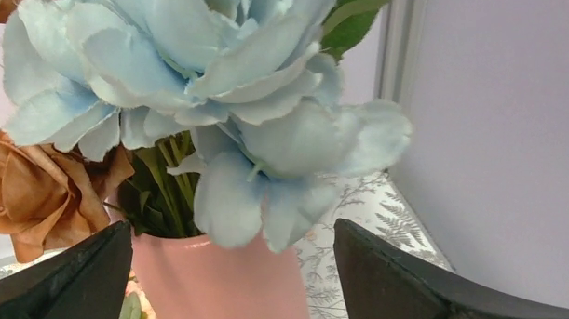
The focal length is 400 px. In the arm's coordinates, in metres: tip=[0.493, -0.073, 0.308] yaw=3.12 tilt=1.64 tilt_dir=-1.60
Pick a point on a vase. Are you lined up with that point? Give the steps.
Vase: pixel (225, 294)
Spot straight below the gripper: (231, 229)
Offset right in the picture ≈ -0.016 m
Offset up in the picture ≈ 0.015 m, ignoring height (the point only appears below the landing spot because of the viewpoint)
Picture right, in the arm's axes = (cos(yaw), sin(yaw)) = (cos(3.12), sin(3.12)) = (-1.000, 0.022)
Picture up, in the arm's axes = (-sin(yaw), cos(yaw)) = (-0.022, -1.000)
Move = offset right · picture right + offset up · picture up = -0.016 · (-1.000, 0.022) + 0.015 · (-0.022, -1.000) = (0.016, -0.015) m
New position = tip + move = (0.493, -0.073) + (0.016, -0.015) = (0.509, -0.088) m
Distance to move = √(0.016² + (-0.015)²) = 0.022 m
Lined up (within 0.02 m)? 0.022 ≥ 0.02, so no
